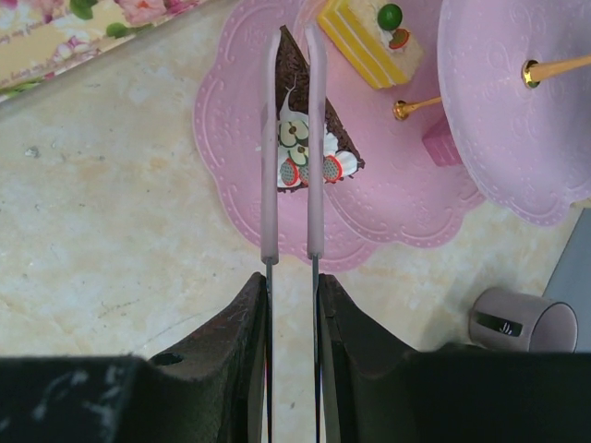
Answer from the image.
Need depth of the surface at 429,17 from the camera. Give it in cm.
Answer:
29.0
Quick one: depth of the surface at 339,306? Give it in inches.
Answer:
4.1
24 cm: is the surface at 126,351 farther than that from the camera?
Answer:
Yep.
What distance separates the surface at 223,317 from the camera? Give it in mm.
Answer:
99
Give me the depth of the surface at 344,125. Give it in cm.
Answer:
26.9
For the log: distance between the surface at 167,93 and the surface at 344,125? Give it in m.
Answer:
0.151
